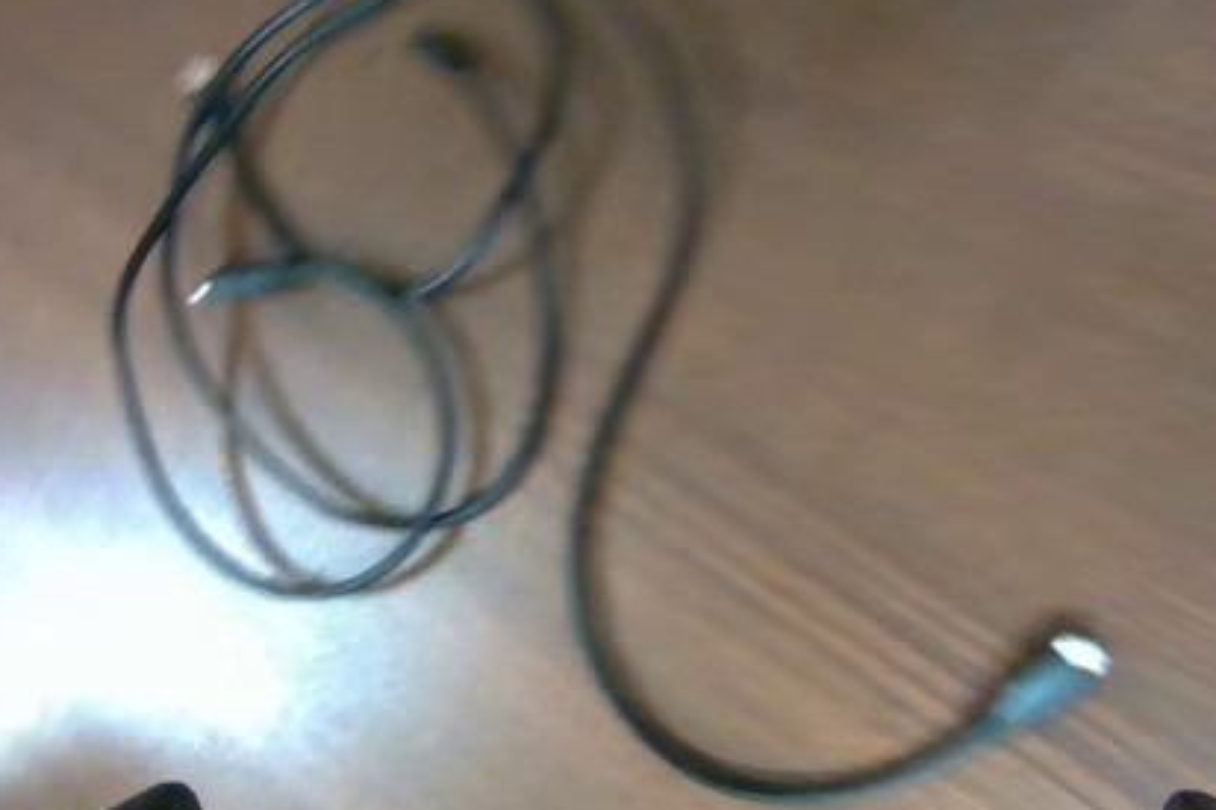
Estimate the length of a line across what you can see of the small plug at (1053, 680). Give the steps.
Physical span ≈ 3.6 cm
Edge pixels: (1005, 724), (1094, 643)
Span in pixels = √((1094 - 1005)² + (724 - 643)²) = 120 px
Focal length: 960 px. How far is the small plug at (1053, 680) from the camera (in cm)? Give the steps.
Distance from the camera = focal length × physical span / span in pixels = 960 × 3.6 / 120 = 28.8 cm
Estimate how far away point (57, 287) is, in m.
0.473
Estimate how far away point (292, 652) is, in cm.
40.3
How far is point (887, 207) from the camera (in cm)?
31.9
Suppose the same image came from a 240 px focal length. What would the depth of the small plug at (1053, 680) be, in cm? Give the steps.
Distance from the camera = focal length × physical span / span in pixels = 240 × 3.6 / 120 = 7.2 cm
